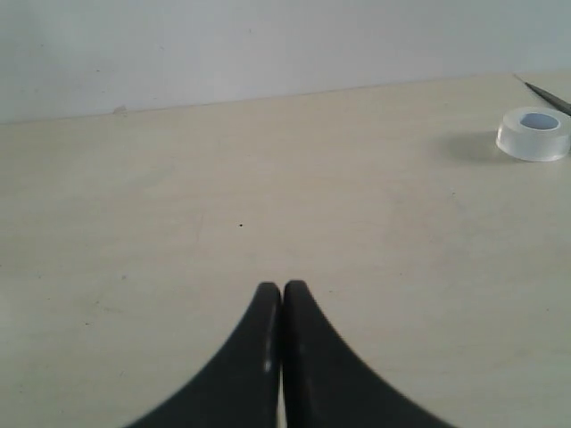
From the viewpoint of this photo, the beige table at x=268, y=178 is 0.508 meters away.
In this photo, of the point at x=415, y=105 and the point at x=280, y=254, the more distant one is the point at x=415, y=105.
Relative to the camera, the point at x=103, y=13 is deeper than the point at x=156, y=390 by 0.316 meters.
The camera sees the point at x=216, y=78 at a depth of 0.681 meters.
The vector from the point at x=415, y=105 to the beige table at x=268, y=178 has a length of 0.266 meters.
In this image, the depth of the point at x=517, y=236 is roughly 0.392 meters.
